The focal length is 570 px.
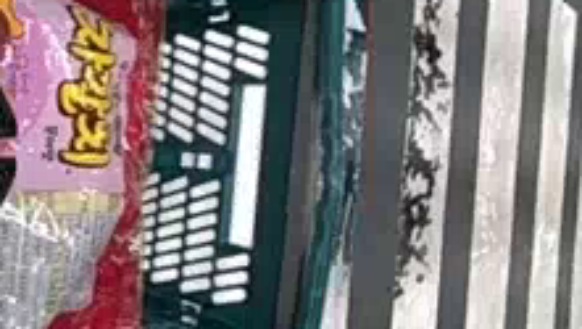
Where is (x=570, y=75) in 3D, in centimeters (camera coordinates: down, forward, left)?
(-59.5, 408.0, -180.5)

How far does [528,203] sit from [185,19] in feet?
11.609

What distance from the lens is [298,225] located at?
0.924ft

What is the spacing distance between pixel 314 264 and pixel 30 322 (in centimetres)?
13.1

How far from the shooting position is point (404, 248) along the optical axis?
2388mm

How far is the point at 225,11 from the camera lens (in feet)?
1.082

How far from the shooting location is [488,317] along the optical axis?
318.5 centimetres

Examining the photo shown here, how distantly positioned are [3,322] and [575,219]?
15.393 feet

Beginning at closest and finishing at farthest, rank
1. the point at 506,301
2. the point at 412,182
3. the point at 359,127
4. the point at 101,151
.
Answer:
1. the point at 101,151
2. the point at 359,127
3. the point at 412,182
4. the point at 506,301

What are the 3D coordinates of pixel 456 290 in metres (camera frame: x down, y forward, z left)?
(0.588, 2.838, -0.753)

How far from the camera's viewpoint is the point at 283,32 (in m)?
0.303

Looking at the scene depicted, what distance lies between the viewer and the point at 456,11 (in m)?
2.643

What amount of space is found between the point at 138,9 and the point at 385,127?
197.5cm

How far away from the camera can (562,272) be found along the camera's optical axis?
13.848 ft

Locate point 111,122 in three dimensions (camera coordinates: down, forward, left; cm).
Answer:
(-2.1, 26.9, 8.7)

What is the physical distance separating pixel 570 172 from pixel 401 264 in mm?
2358

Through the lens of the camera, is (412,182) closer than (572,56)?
Yes

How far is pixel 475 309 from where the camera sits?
3.028m

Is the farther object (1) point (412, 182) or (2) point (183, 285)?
(1) point (412, 182)

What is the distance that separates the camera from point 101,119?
0.865 feet

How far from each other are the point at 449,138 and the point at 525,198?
1.118 m

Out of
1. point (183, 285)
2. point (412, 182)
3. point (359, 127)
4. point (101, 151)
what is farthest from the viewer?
point (412, 182)

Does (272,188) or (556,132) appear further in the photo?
(556,132)
